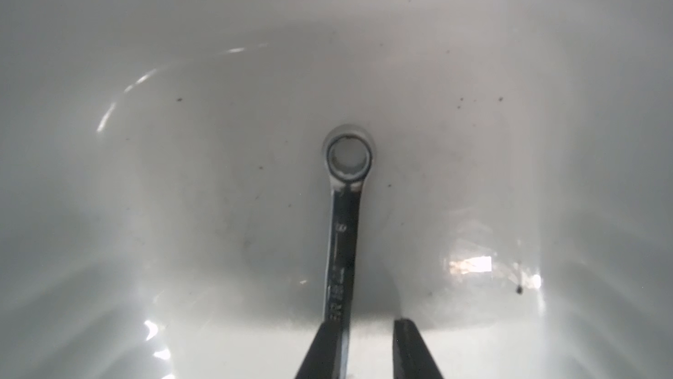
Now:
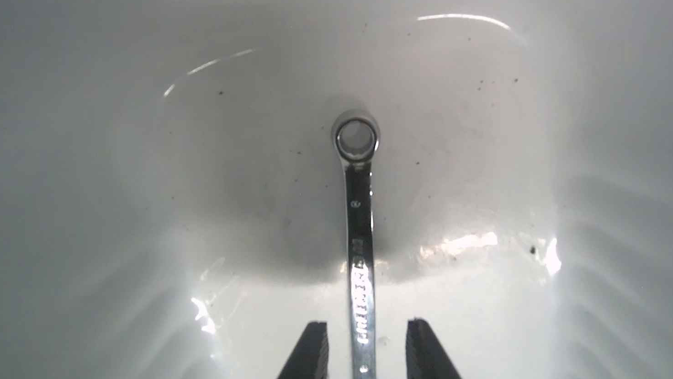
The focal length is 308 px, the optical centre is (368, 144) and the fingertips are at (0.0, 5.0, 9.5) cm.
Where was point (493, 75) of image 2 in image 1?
[474, 92]
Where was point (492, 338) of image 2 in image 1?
out of view
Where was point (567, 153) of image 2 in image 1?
[551, 183]
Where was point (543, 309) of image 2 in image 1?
[530, 356]
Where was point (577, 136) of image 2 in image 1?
[567, 165]
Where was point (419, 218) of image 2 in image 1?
[392, 246]
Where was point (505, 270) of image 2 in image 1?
[488, 310]
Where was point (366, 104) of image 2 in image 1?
[353, 119]
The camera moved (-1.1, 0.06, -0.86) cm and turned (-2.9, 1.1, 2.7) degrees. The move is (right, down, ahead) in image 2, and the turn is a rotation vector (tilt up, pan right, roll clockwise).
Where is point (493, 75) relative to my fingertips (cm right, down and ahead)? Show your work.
Same point in image 1: (474, 92)
Lens distortion: small
Without the rotation = (474, 92) rotated by (2.9, -1.1, -2.7) degrees = (466, 71)
Shift in x = 466 − 493 = -27 px
Pixels from centre = 466 − 368 = 98 px
Depth = (focal length × move right − pixels from centre × move ahead) ÷ shift = (308 × (-1.1) − 98 × (-0.86)) ÷ (-27) = (-338.8 − (-84.28)) ÷ (-27) = -254.52 ÷ (-27) = 9.4 cm
Right of the camera = (x − centre x) × depth ÷ focal length = (493 − 368) × 9.4 ÷ 308 = 3.8 cm
Down from the camera = (y − centre y) × depth ÷ focal length = (75 − 144) × 9.4 ÷ 308 = -2.1 cm
Offset = (right, down, depth) − fingertips = (3.8, -2.1, 9.4) − (0.0, 5.0, 9.5) = (3.8, -7.1, -0.1) cm
If I closed now, would that point be between the fingertips? no
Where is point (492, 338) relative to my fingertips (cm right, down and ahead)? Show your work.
Same point in image 1: out of view, so can't triangulate
Depth by eye ≈ 12.1 cm
Right of the camera ≈ 4.9 cm
Down from the camera ≈ 7.1 cm
Offset = (right, down, depth) − fingertips = (4.9, 7.1, 12.1) − (0.0, 5.0, 9.5) = (4.9, 2.1, 2.6) cm
If I closed now, would that point be between the fingertips? no
